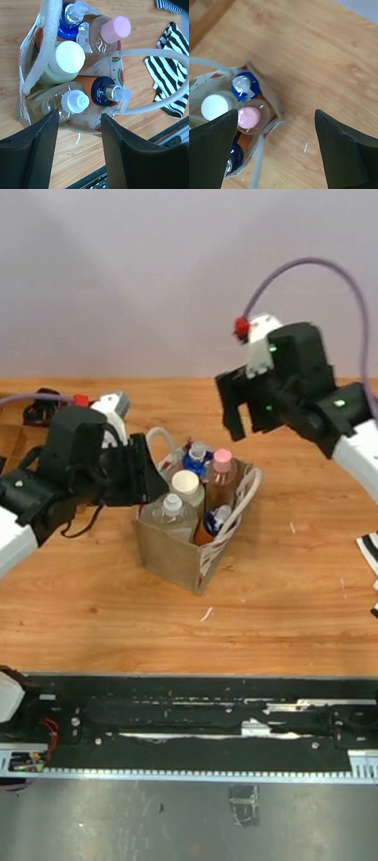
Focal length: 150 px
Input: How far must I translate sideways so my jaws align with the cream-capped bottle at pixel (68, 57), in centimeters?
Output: left by 1.7 centimeters
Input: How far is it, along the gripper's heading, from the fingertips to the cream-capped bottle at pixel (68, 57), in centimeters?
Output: about 10.1 centimeters
